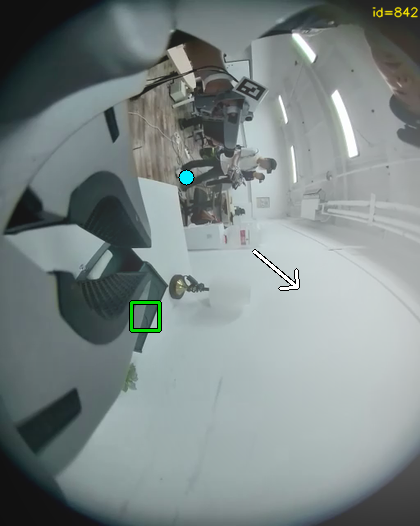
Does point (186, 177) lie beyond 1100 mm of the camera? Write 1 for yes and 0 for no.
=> 1
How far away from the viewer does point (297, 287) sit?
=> 655 mm
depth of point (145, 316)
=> 352 mm
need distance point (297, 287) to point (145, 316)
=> 785 mm
